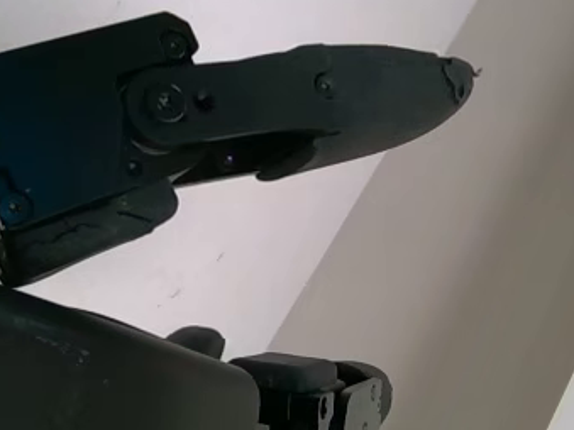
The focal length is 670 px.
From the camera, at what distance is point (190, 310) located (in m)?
0.545

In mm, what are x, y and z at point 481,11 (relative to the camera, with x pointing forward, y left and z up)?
(931, -262, 277)

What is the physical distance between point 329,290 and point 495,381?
21.6cm

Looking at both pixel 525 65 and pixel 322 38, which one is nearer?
pixel 322 38

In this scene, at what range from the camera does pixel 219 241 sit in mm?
539

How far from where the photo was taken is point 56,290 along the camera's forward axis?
38.5 cm

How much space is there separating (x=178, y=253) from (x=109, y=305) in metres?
0.072

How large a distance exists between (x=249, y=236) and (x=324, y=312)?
28.1cm

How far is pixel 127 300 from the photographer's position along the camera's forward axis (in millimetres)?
455

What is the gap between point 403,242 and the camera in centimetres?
85.6

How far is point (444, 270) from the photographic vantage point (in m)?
0.843

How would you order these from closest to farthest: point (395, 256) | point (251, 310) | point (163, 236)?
point (163, 236) < point (251, 310) < point (395, 256)

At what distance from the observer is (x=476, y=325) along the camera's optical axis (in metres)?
0.821

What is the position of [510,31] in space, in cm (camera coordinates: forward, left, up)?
(91.9, -29.6, 24.5)

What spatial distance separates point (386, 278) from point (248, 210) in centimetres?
33.4

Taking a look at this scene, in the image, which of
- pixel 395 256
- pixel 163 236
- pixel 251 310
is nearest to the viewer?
pixel 163 236

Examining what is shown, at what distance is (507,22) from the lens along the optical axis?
36.33 inches

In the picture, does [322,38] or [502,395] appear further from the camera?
[502,395]

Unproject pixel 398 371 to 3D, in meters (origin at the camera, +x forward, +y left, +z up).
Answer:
(0.818, -0.132, -0.187)

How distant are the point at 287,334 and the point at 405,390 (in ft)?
0.505

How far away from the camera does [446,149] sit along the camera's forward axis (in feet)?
2.898

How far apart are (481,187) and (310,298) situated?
25.7 cm

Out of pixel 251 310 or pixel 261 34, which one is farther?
pixel 251 310
